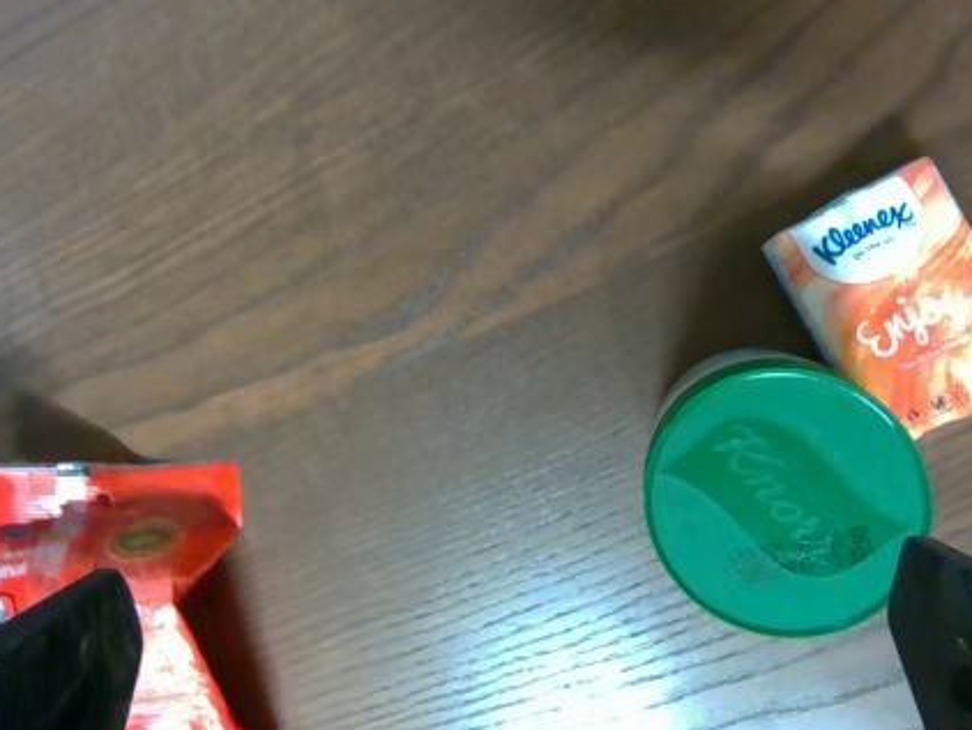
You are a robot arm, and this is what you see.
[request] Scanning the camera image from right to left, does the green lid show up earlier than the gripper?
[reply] yes
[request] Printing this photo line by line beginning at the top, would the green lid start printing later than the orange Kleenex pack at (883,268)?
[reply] yes
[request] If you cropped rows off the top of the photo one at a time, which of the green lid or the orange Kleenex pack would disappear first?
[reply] the orange Kleenex pack
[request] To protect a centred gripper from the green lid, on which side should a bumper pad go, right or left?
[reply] right
